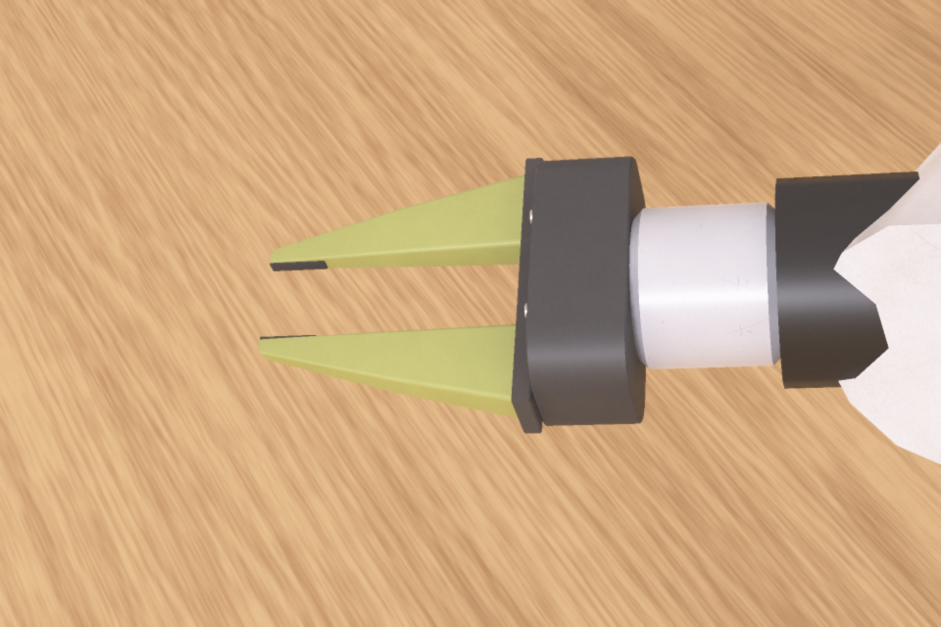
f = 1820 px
Behind point x=759, y=270, at a greater camera distance, sits point x=20, y=487, by 20.4 centimeters.
The Euclidean distance from point x=323, y=94 to point x=251, y=347 measures 21.9 centimeters.
Along the camera's viewing axis, point x=554, y=76 is 101.6 centimeters out.
Between point x=251, y=347 and point x=323, y=94, the one closer to the camera is point x=251, y=347.
The straight-line distance between point x=20, y=487 and point x=759, y=270 is 35.1 centimeters.
The vector from point x=529, y=428 to point x=554, y=76 has a length of 47.7 centimeters.
Relative to the camera, point x=897, y=371 sits at a depth of 54.0 centimeters.
The camera sees point x=529, y=428 at a depth of 57.1 centimeters.
